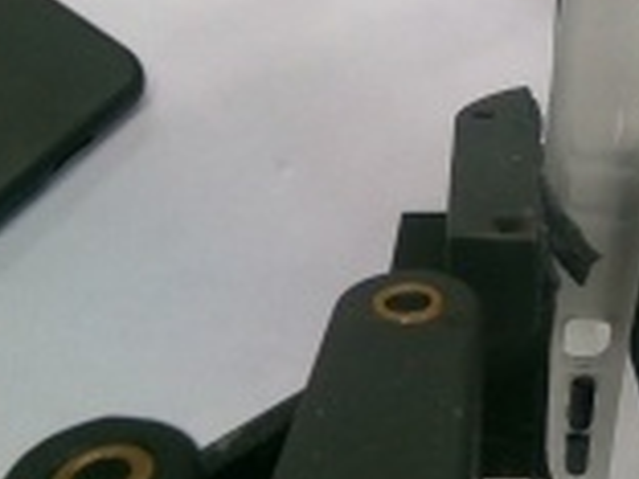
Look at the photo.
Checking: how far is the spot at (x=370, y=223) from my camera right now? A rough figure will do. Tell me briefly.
Roughly 279 mm from the viewpoint.

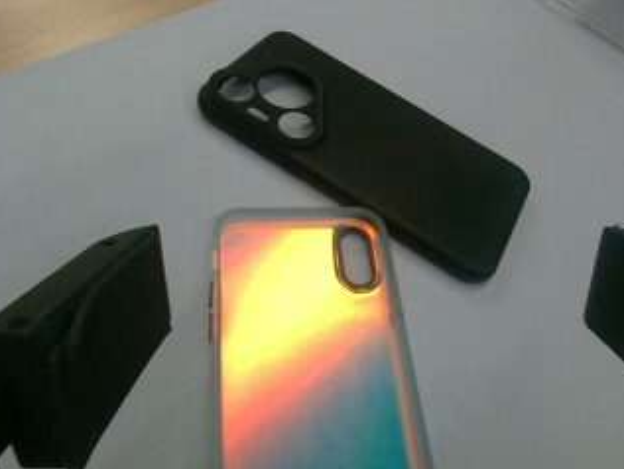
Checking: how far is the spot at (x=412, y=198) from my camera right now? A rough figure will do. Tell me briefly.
Roughly 200 mm from the viewpoint.

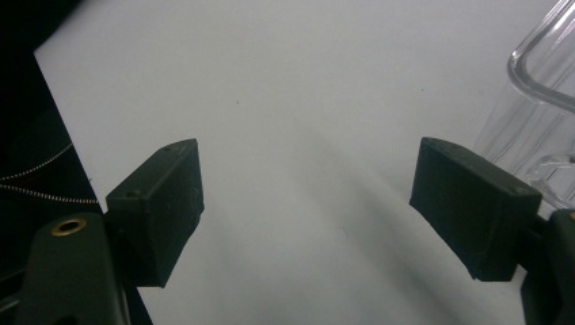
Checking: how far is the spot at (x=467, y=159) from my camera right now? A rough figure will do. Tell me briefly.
Roughly 82 mm from the viewpoint.

